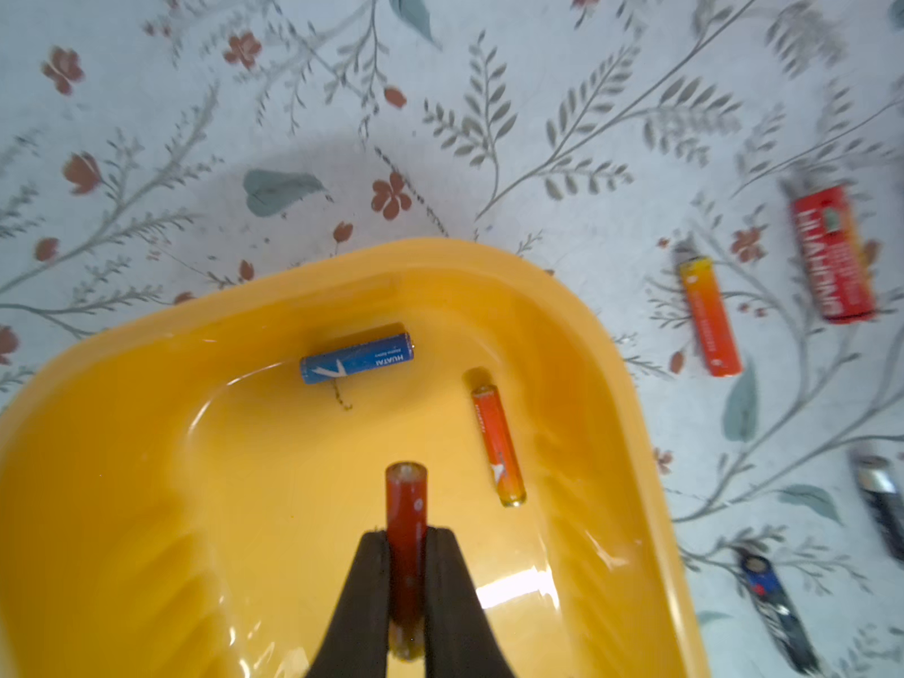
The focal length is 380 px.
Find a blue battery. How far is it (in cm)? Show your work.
Position in the image: (384, 351)
Edge pixels: (301, 372), (412, 345)
Size in the image = √((412 − 301)² + (372 − 345)²) = 114 px
True size ≈ 4.3 cm
Distance = focal length × true size ÷ size in the image = 380 × 4.3 ÷ 114 = 14.3 cm
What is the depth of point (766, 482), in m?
0.146
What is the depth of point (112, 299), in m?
0.154
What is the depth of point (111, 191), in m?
0.153
